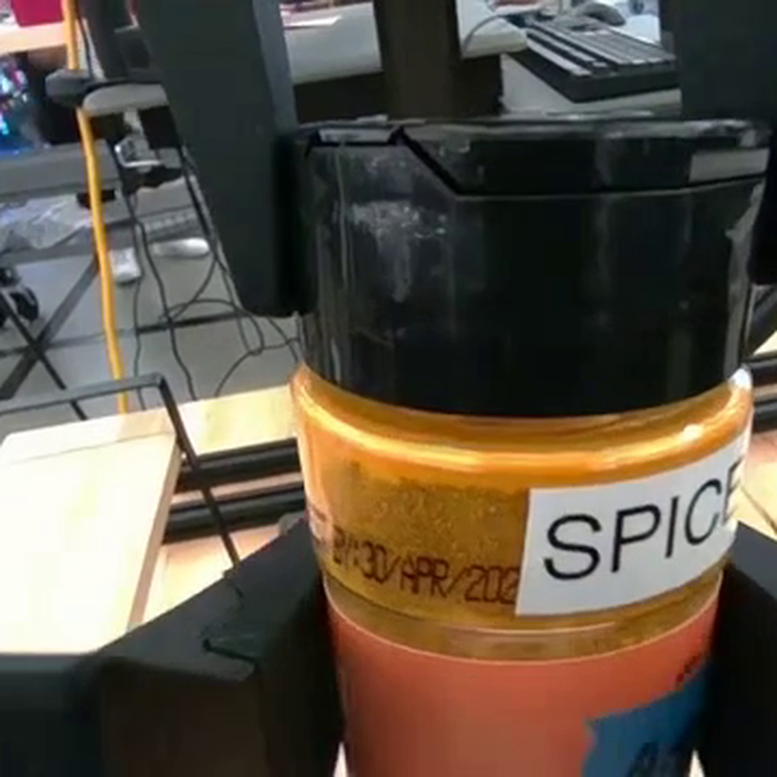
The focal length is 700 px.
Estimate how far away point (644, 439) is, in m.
0.061
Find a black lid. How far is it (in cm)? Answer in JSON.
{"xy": [525, 247], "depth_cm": 5.5}
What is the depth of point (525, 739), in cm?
6.8
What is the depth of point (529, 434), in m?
0.060
